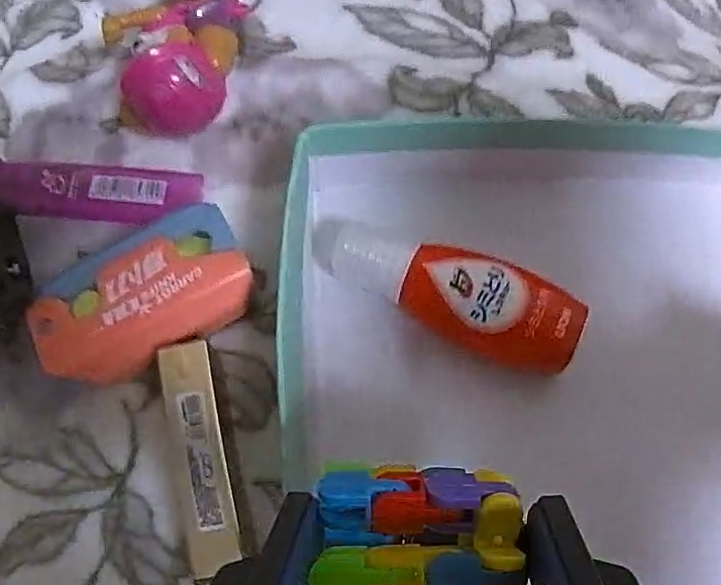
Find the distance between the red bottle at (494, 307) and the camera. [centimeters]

16.4

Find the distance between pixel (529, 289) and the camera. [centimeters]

16.5

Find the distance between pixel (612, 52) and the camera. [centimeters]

23.3

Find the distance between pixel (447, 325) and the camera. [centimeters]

16.9

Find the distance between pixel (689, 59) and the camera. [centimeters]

23.4

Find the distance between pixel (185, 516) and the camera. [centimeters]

14.7

